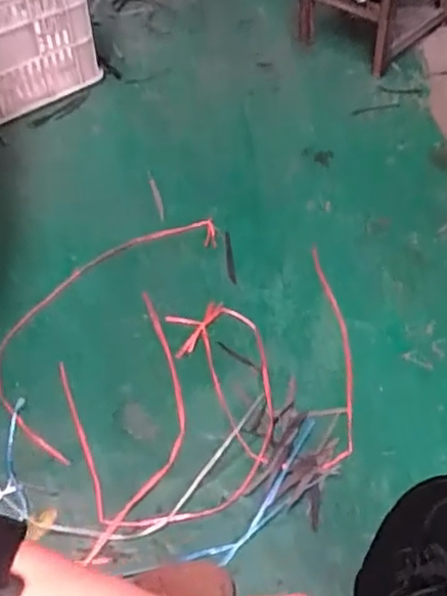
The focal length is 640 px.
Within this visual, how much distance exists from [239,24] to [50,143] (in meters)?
0.52

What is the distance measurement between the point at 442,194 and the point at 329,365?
402 millimetres

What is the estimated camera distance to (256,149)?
1.27 metres

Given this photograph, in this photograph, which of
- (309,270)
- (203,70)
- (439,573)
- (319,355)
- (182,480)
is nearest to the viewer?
(439,573)

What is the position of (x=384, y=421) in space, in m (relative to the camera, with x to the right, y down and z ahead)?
(0.216, 0.165, 0.835)

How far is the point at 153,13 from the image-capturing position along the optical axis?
1.40m

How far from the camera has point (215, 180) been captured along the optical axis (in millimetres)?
1223

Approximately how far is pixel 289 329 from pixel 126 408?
10.49 inches

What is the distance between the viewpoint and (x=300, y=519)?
0.76 meters

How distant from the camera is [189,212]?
1.21 metres

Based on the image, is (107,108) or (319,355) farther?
(107,108)

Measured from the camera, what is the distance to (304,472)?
793mm

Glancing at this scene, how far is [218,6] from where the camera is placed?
141.8 centimetres

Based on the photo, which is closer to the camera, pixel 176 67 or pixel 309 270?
pixel 309 270

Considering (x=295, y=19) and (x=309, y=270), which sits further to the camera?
(x=295, y=19)

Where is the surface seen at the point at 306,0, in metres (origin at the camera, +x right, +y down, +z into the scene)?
(0.168, -0.598, 1.258)

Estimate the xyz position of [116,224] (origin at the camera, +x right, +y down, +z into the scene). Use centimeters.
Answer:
(-20.0, -14.0, 124.4)

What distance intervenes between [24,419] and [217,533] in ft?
0.94

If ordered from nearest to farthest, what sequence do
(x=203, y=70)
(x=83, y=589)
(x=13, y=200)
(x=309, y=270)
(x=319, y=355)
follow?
(x=83, y=589)
(x=319, y=355)
(x=309, y=270)
(x=13, y=200)
(x=203, y=70)

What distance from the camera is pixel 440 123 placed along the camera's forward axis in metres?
1.20

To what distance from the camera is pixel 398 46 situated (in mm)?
1248

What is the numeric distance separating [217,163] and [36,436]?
2.084 feet

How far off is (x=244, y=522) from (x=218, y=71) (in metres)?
0.95
